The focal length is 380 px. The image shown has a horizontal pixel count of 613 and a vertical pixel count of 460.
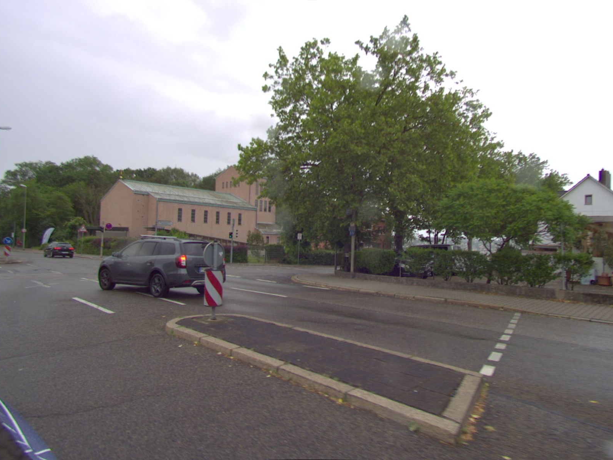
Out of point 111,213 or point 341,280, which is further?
point 111,213

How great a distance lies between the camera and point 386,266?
16.3 m

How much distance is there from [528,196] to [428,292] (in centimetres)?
410

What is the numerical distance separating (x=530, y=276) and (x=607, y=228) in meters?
6.69

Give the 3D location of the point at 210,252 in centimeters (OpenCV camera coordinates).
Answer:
(-259, 58, 1040)

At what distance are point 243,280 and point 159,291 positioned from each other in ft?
23.2

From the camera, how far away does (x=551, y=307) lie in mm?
9859

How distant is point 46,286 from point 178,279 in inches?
209

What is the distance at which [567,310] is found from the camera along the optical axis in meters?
9.47

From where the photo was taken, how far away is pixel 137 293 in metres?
10.6

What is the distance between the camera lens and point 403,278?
15008 millimetres

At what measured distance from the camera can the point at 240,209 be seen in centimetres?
7502

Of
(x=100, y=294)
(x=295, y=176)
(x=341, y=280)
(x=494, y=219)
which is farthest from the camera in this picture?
(x=295, y=176)

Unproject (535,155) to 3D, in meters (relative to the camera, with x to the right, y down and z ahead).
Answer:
(32.16, -10.13, 53.02)

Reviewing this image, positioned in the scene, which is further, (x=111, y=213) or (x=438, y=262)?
(x=111, y=213)

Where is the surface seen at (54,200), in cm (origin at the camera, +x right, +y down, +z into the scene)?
(-4793, -541, 7367)

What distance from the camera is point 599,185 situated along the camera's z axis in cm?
3324

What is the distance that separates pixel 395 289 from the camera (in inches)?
521

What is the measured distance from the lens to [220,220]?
71971 millimetres

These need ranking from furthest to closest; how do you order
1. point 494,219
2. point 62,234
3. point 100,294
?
1. point 62,234
2. point 494,219
3. point 100,294

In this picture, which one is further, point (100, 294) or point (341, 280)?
point (341, 280)

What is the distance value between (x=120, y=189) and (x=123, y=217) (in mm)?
5117

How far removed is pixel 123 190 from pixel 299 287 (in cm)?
6072
